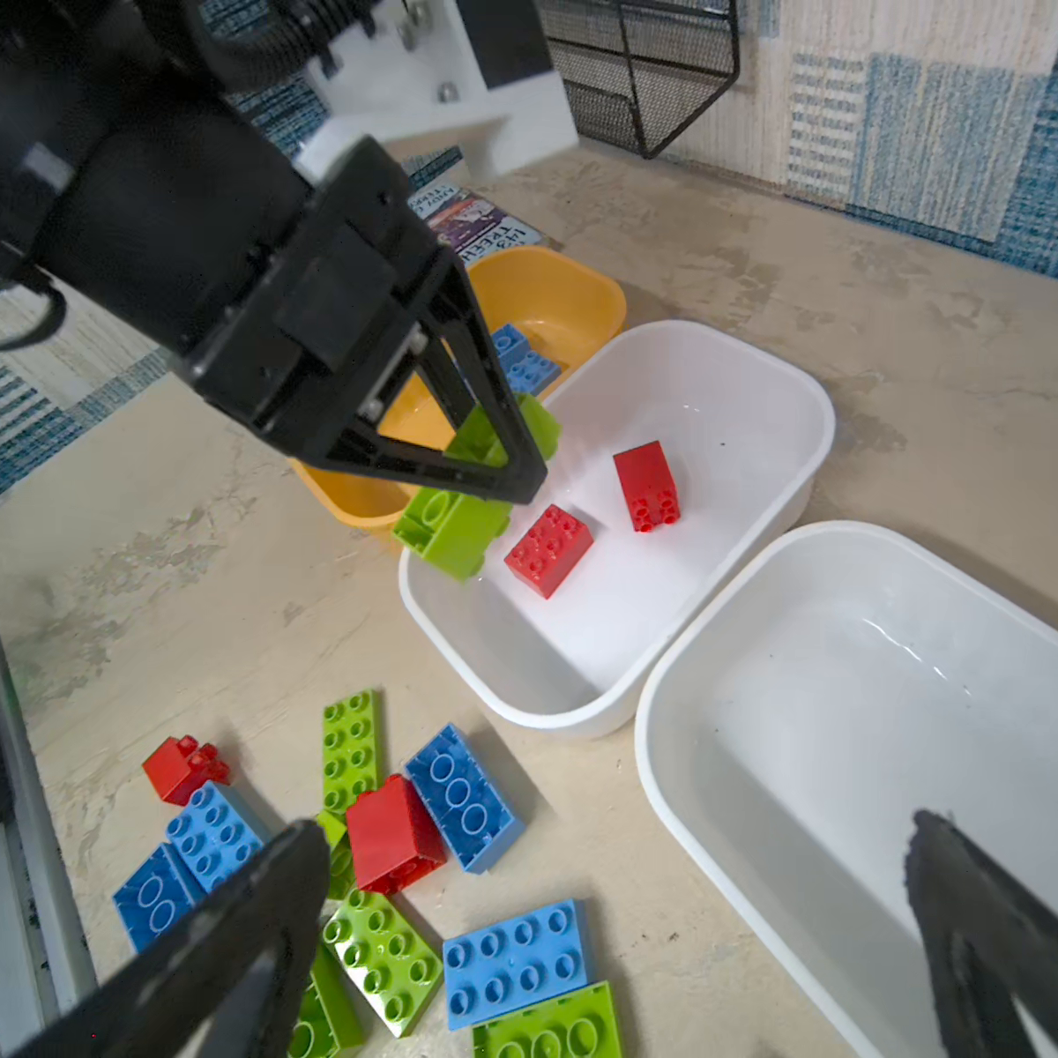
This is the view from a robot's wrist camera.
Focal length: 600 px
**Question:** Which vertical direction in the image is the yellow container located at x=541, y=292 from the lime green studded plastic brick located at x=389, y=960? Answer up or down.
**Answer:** Up

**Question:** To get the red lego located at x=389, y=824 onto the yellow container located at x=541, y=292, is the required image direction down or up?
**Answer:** Up

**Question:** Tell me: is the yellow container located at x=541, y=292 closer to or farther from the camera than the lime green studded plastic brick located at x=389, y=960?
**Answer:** Farther

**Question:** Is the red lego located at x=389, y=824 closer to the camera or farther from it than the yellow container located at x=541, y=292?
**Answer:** Closer

